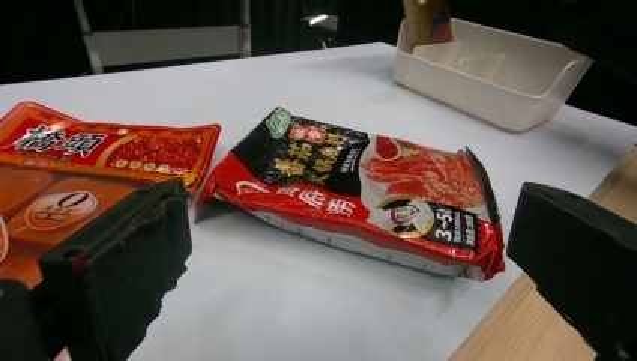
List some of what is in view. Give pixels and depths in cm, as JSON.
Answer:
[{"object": "black-and-red soup-base packet", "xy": [361, 193], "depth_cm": 23.7}]

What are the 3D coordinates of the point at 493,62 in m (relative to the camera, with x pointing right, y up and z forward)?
(0.260, 0.176, 0.482)

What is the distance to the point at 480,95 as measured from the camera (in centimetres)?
41.5

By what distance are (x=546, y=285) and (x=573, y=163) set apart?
369 mm

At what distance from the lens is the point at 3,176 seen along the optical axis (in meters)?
0.218

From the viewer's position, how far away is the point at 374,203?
8.79 inches

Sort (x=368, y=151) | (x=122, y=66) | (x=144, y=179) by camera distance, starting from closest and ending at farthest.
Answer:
(x=144, y=179)
(x=368, y=151)
(x=122, y=66)

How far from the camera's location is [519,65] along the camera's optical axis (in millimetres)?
483

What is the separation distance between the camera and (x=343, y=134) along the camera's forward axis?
0.311 metres

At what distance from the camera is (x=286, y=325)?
0.572ft

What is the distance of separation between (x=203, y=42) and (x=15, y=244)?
1.805m

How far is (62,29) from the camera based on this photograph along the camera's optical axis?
167.2 centimetres

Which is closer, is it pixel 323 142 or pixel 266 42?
pixel 323 142

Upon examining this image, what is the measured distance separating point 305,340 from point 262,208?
8.3 centimetres

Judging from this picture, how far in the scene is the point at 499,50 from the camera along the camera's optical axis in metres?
0.496

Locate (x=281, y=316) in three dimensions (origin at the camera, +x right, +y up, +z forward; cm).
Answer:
(-2.0, -7.4, 17.8)

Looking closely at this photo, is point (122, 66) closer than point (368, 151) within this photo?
No
